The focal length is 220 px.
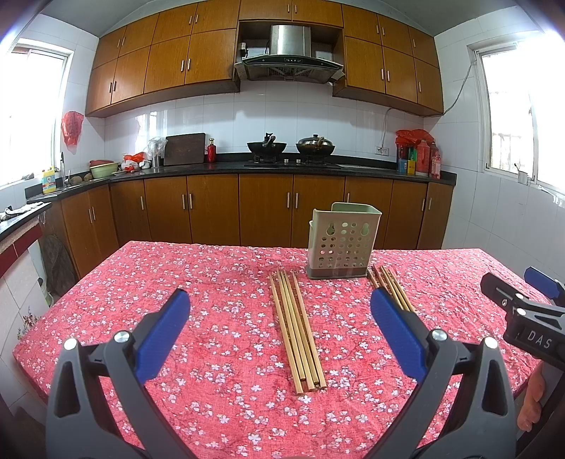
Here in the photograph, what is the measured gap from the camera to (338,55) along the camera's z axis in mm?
1429

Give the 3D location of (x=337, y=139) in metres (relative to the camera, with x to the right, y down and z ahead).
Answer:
(0.540, -0.876, 1.915)

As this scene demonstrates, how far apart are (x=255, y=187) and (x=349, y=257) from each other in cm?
115.8

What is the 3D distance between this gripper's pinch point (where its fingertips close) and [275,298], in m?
0.241

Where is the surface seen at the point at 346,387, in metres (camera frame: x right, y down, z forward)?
(0.075, 0.182, 0.196)

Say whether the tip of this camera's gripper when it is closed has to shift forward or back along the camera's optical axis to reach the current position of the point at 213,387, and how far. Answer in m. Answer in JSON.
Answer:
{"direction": "forward", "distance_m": 0.060}

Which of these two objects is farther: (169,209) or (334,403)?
(169,209)

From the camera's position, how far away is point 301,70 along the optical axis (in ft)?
4.658

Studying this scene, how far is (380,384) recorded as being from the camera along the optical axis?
0.632 feet

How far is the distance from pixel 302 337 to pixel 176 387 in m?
0.181

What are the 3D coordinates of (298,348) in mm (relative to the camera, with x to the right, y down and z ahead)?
(22, 155, 255)

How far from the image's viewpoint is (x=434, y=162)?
1565 mm

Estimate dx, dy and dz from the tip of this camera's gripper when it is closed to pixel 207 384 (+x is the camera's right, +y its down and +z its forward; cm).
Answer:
(-8.5, 14.2, 6.1)

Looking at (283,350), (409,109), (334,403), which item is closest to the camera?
(334,403)

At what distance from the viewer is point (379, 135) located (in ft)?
6.257

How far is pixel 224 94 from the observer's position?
1710mm

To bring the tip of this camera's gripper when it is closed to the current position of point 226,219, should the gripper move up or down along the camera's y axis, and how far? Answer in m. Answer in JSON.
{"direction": "up", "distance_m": 0.113}

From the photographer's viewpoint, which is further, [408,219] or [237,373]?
[408,219]

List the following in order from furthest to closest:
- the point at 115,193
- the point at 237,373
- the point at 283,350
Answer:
the point at 115,193
the point at 283,350
the point at 237,373

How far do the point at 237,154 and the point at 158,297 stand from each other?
1777 mm

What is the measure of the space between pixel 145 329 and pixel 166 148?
2160mm

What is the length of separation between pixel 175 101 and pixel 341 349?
2.324 m

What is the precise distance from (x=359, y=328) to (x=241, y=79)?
2114mm

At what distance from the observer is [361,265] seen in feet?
1.390

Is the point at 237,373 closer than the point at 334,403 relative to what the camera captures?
No

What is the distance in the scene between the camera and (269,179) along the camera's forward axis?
4.786 ft

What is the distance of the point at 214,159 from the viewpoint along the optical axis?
1.853 m
